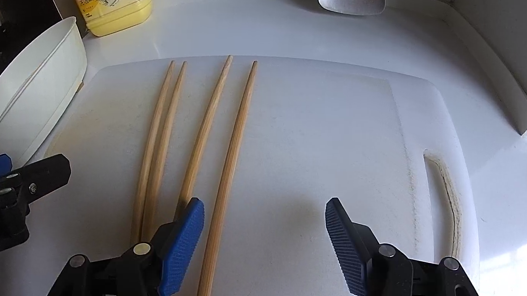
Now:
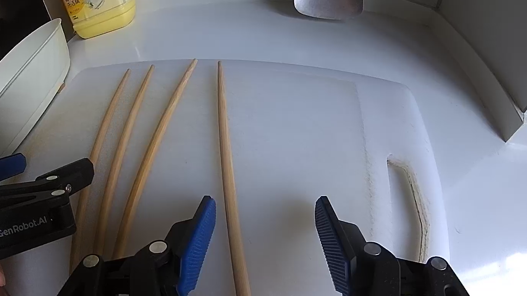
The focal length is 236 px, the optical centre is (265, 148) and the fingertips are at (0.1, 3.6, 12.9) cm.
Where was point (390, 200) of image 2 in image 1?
[428, 193]
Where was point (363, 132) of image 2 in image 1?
[401, 129]
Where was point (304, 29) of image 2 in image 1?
[327, 24]
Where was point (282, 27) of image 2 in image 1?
[305, 23]
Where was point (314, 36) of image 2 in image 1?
[339, 31]
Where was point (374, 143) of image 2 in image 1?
[411, 139]
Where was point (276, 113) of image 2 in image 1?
[316, 111]
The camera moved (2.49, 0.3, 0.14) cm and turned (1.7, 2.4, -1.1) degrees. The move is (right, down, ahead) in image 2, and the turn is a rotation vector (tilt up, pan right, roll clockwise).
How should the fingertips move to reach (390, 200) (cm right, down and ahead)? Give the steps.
In image 1: (428, 193)
Lens distortion: too large to triangulate
Estimated depth ≈ 13.1 cm
Right of the camera ≈ 7.9 cm
Down from the camera ≈ 3.3 cm
From the fingertips = (right, down, depth) − fingertips = (7.9, 3.3, 13.1) − (0.1, 3.6, 12.9) = (7.8, -0.3, 0.2) cm
Is that point where the fingertips would close? no
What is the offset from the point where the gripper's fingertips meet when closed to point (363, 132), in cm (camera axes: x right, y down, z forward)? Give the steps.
In image 1: (401, 129)
Lens distortion: too large to triangulate
Estimated depth ≈ 16.0 cm
Right of the camera ≈ 7.1 cm
Down from the camera ≈ -1.2 cm
From the fingertips = (right, down, depth) − fingertips = (7.1, -1.2, 16.0) − (0.1, 3.6, 12.9) = (7.0, -4.8, 3.1) cm
Is that point where the fingertips would close? no
